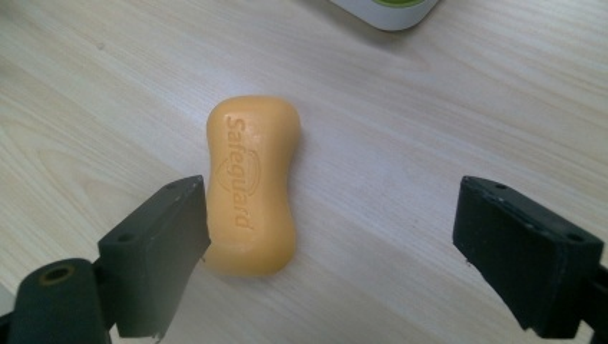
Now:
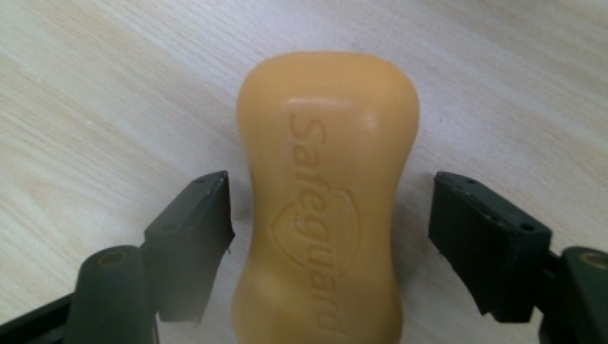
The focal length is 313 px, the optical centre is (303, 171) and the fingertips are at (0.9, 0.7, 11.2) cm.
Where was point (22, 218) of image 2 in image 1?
[74, 202]
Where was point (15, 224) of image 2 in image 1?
[68, 205]
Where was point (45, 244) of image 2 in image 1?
[85, 218]
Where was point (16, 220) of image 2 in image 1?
[70, 203]
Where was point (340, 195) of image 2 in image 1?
[250, 153]
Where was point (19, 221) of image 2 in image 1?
[72, 204]
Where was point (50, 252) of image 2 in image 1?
[87, 224]
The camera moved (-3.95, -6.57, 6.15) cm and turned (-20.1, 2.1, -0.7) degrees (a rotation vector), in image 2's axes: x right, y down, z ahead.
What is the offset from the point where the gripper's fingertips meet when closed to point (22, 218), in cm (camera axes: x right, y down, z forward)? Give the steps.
Match in image 1: (74, 202)
Lens distortion: small
Without the rotation = (74, 202) rotated by (20.1, -2.1, 0.7) degrees = (49, 87)
Shift in y = 87 - 218 = -131 px
Pixels from centre = 87 - 171 = -84 px
Depth = (focal length · move down - pixels from centre · move ahead) / shift = (313 · (-6.57) - (-84) · 6.15) / (-131) = (-2056.41 - (-516.6)) / (-131) = -1539.81 / (-131) = 11.8 cm
Right of the camera = (x - centre x) · depth / focal length = (22 - 303) · 11.8 / 313 = -10.6 cm
Down from the camera = (y - centre y) · depth / focal length = (218 - 171) · 11.8 / 313 = 1.8 cm
Offset = (right, down, depth) - fingertips = (-10.6, 1.8, 11.8) - (0.9, 0.7, 11.2) = (-11.5, 1.1, 0.6) cm
Between the fingers? no
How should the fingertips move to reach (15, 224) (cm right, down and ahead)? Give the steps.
Match in image 1: (68, 205)
Lens distortion: small
Without the rotation = (68, 205) rotated by (20.1, -2.1, 0.7) degrees = (43, 90)
Shift in y = 90 - 224 = -134 px
Pixels from centre = 90 - 171 = -81 px
Depth = (focal length · move down - pixels from centre · move ahead) / shift = (313 · (-6.57) - (-81) · 6.15) / (-134) = (-2056.41 - (-498.15)) / (-134) = -1558.26 / (-134) = 11.6 cm
Right of the camera = (x - centre x) · depth / focal length = (15 - 303) · 11.6 / 313 = -10.7 cm
Down from the camera = (y - centre y) · depth / focal length = (224 - 171) · 11.6 / 313 = 2.0 cm
Offset = (right, down, depth) - fingertips = (-10.7, 2.0, 11.6) - (0.9, 0.7, 11.2) = (-11.6, 1.3, 0.4) cm
Between the fingers? no
